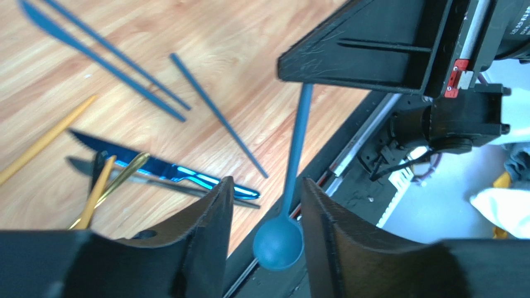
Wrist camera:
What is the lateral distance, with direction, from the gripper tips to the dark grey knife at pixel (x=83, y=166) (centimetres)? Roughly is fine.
19 left
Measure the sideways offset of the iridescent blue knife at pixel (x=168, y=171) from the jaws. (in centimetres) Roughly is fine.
11 left
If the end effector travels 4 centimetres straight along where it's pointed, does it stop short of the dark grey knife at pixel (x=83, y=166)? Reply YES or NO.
YES.
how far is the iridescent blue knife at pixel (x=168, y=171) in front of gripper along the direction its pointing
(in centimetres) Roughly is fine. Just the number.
9
